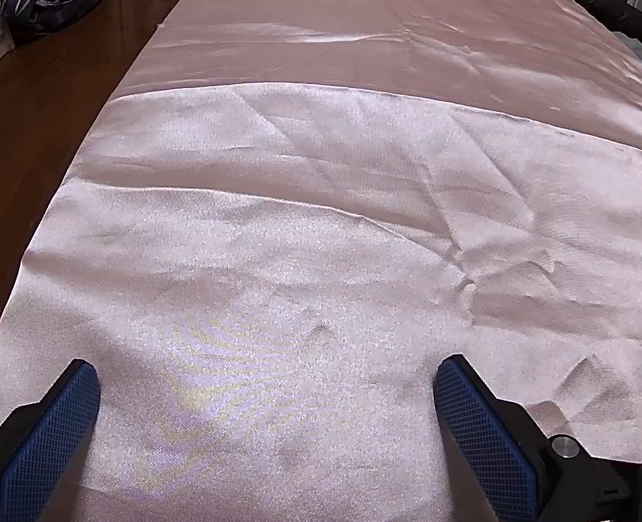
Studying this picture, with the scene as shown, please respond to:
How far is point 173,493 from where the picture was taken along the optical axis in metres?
0.091

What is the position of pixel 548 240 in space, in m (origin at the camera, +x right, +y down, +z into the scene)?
(0.097, -0.008, 0.154)

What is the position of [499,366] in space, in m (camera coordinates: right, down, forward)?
(0.059, 0.034, 0.121)

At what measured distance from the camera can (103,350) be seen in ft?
0.362

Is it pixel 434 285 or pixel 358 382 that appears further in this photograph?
pixel 434 285

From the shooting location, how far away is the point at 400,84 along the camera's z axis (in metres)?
0.205

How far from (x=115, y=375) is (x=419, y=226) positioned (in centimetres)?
11.6

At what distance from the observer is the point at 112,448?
0.095m

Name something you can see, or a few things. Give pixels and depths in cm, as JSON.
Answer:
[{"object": "pink satin tablecloth", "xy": [335, 219], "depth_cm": 14.7}]

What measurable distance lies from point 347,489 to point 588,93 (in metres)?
0.306

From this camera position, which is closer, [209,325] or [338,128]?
[209,325]

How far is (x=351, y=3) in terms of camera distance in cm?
27.6

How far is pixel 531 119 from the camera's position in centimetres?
20.4

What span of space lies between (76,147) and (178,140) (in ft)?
2.514

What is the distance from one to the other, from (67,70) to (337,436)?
4.107ft

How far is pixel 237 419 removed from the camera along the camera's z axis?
10.5 cm

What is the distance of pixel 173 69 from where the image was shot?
0.651 feet

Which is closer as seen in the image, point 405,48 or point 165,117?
point 165,117
